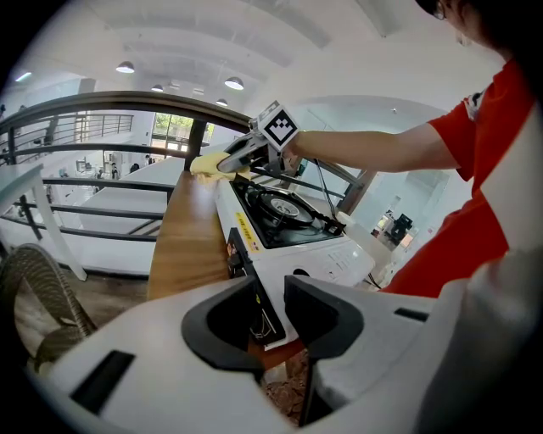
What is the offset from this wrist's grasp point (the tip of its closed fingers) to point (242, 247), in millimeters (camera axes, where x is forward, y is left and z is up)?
(31, 37, 15)

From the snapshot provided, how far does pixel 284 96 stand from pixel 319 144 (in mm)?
3850

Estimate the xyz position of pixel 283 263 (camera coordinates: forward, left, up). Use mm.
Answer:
(137, -17, -55)

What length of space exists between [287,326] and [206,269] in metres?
0.146

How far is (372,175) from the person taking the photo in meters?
1.220

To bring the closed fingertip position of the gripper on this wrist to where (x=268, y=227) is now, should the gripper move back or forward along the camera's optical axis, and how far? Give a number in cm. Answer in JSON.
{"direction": "forward", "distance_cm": 7.7}

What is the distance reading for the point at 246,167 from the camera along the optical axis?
30.1 centimetres

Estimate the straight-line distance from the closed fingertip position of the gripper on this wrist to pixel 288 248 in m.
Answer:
0.054

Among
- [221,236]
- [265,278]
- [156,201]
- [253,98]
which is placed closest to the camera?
[265,278]

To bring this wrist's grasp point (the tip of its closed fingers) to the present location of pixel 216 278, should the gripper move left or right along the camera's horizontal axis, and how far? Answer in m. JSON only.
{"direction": "left", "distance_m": 0.084}

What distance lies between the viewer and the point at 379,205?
249.5cm

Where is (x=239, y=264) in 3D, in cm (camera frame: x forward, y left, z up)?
(12.8, 3.0, -5.2)

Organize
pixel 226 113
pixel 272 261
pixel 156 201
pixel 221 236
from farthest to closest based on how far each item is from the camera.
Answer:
pixel 156 201 > pixel 226 113 > pixel 221 236 > pixel 272 261

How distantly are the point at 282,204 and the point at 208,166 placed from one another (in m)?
0.187

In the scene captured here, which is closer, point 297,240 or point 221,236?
point 297,240

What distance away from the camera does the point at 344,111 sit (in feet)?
8.738

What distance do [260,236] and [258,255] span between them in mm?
33

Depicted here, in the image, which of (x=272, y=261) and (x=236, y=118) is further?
(x=236, y=118)

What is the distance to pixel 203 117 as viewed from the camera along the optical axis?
0.420 meters

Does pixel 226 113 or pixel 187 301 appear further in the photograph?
pixel 226 113

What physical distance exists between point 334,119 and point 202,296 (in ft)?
15.436

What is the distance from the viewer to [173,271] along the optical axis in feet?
0.491

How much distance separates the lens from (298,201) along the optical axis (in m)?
0.326

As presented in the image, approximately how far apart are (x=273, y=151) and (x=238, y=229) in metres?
0.186

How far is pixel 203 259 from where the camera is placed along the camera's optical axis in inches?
7.41

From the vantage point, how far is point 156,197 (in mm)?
1822

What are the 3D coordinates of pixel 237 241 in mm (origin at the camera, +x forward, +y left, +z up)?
(149, 37, -32)
